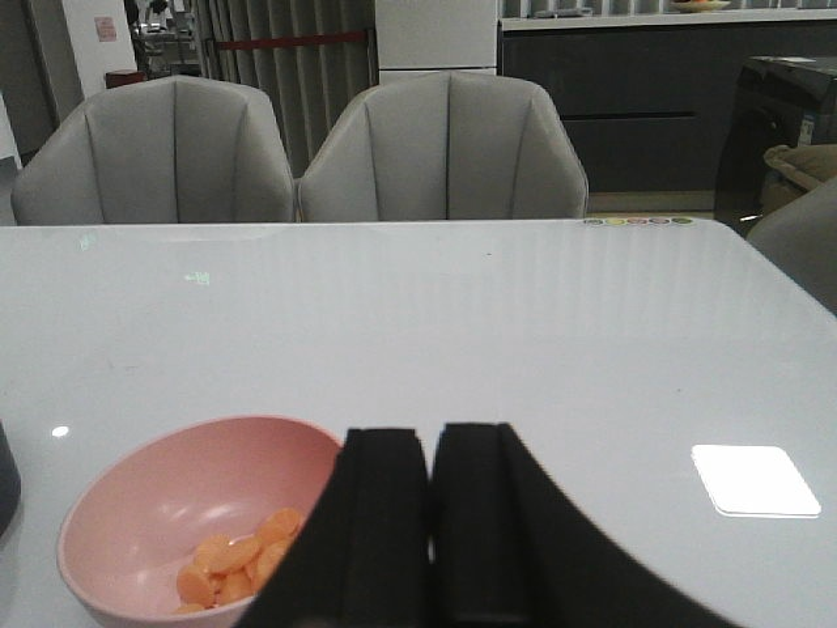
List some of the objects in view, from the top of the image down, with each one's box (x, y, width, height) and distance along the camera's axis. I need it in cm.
gray upholstered chair: [298, 72, 289, 149], 114.7 cm
gray upholstered chair: [12, 76, 282, 149], 118.6 cm
gray upholstered chair: [747, 178, 90, 136], 71.5 cm
pink bowl: [58, 416, 282, 212], 31.7 cm
white square coaster: [692, 445, 129, 73], 38.7 cm
orange carrot slice: [256, 508, 46, 38], 34.4 cm
orange carrot slice: [194, 534, 37, 38], 32.4 cm
orange carrot slice: [209, 536, 53, 38], 31.8 cm
orange carrot slice: [252, 543, 34, 48], 31.7 cm
orange carrot slice: [177, 564, 37, 44], 30.8 cm
orange carrot slice: [217, 569, 35, 37], 31.0 cm

